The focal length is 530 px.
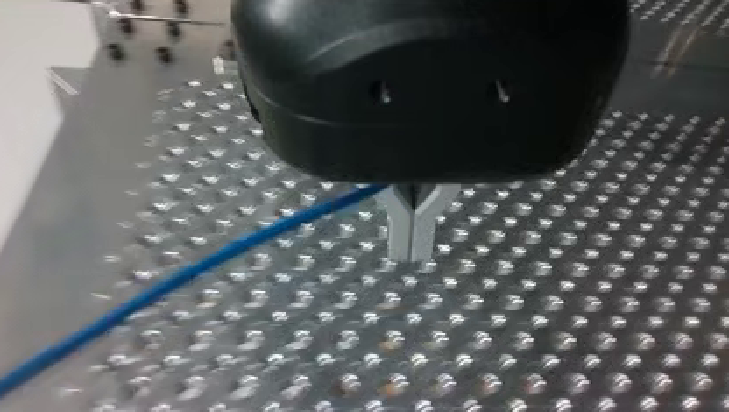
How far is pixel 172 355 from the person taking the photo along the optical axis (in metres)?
0.215

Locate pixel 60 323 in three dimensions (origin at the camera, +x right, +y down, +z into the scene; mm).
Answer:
(-123, 48, 218)

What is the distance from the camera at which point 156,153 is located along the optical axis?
0.288 meters

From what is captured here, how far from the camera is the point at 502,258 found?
10.60 inches

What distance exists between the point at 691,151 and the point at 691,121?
3.7 cm

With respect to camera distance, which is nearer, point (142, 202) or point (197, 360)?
point (197, 360)

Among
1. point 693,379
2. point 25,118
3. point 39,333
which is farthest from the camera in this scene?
point 25,118

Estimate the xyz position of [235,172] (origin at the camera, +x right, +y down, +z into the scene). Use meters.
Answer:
(-0.069, -0.018, 0.286)

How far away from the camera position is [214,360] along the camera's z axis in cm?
21.5

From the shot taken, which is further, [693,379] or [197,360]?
[693,379]

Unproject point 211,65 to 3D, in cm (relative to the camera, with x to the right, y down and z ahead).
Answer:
(-9.8, -8.9, 34.5)

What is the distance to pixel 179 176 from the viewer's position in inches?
10.98

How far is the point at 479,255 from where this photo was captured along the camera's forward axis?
27.2cm

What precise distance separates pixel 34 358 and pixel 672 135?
383mm

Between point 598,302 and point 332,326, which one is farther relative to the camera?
point 598,302

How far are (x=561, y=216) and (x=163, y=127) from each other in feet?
0.747

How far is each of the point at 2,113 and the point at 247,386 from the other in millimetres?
217

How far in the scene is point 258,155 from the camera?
0.299 m

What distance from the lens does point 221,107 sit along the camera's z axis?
0.322m

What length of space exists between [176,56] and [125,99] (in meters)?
0.050

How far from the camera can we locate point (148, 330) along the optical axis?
0.723ft

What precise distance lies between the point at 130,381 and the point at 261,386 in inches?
1.96

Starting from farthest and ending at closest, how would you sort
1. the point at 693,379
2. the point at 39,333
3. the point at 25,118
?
1. the point at 25,118
2. the point at 693,379
3. the point at 39,333
